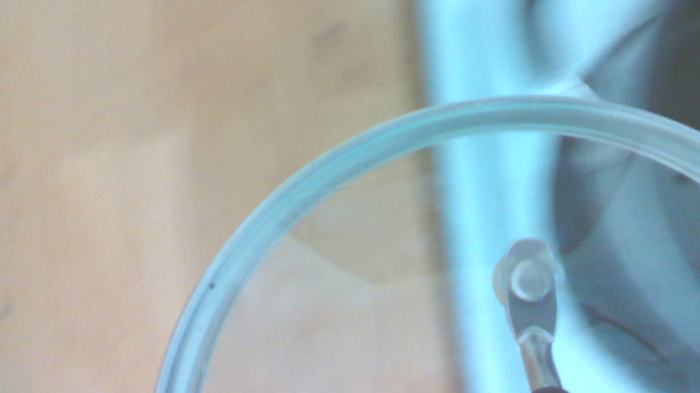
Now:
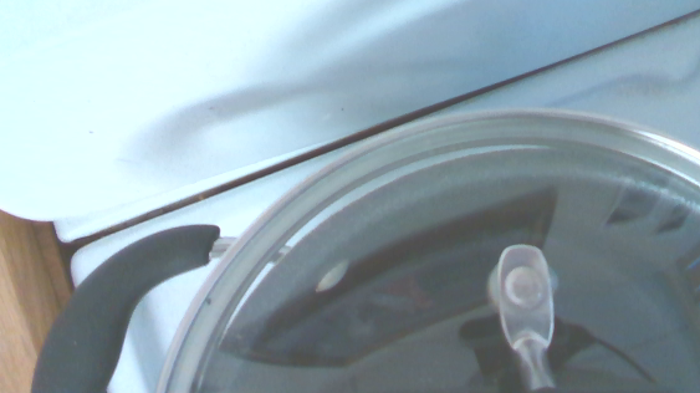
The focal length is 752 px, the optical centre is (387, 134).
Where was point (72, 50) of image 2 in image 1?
out of view
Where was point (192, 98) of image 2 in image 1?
out of view
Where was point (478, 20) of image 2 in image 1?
out of view
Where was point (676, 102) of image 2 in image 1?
out of view
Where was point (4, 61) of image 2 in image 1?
out of view
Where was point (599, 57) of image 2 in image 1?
out of view
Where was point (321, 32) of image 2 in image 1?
out of view
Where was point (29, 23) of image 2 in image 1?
out of view
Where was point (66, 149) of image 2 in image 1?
out of view
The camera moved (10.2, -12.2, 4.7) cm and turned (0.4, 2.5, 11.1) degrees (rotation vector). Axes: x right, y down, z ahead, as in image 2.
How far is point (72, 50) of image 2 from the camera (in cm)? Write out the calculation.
In image 1: out of view, so can't triangulate
Depth by eye ≈ 21.1 cm
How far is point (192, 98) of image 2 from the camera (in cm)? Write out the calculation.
In image 1: out of view, so can't triangulate
Depth by eye ≈ 24.6 cm
